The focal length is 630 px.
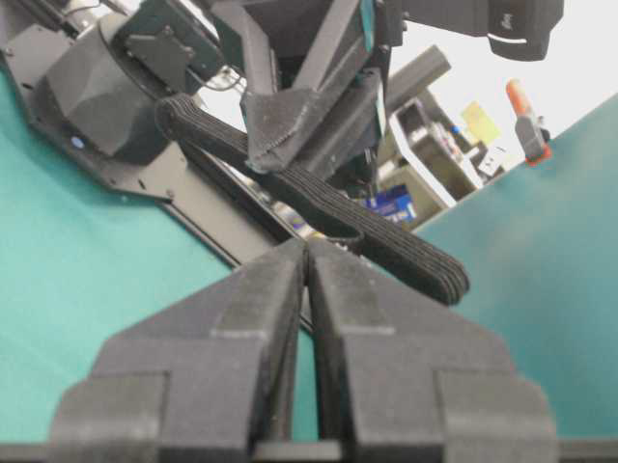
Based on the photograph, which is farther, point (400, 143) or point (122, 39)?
point (400, 143)

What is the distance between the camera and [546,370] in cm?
54.8

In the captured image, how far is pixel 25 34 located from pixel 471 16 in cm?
46.2

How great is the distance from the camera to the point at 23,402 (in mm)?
369

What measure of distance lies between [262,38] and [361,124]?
0.043 meters

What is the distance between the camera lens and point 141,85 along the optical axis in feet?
1.763

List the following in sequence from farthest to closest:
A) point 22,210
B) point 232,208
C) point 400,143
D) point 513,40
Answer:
point 400,143
point 232,208
point 22,210
point 513,40

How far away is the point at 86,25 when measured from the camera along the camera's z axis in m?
0.692

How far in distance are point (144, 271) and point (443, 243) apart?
39.2cm

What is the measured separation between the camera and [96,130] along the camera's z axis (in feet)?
1.811

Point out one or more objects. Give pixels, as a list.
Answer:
- strap (386, 236)

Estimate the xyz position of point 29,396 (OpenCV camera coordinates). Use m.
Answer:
(-0.166, 0.094, 0.376)

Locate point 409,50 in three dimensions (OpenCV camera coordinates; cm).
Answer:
(46.3, -84.3, 278.5)

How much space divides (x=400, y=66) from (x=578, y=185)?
2210 mm

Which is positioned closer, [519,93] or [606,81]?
[519,93]

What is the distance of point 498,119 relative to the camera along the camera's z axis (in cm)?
303.0

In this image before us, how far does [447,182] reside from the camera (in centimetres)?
274.8

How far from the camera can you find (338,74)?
18.4cm
